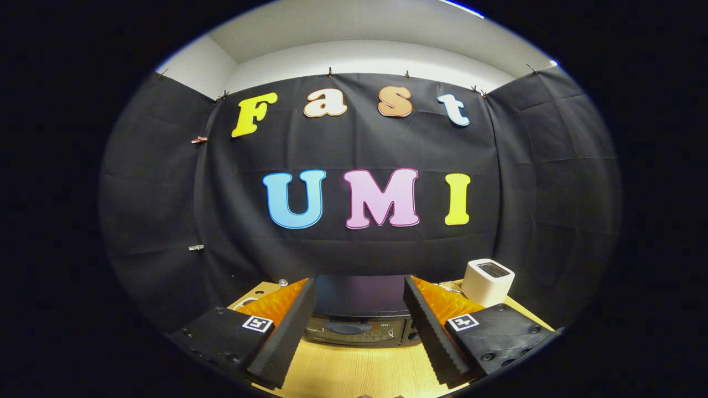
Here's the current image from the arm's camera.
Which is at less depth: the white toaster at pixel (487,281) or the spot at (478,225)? white toaster at pixel (487,281)
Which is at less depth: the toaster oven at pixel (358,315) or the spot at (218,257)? toaster oven at pixel (358,315)
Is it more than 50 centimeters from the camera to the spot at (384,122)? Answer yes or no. yes
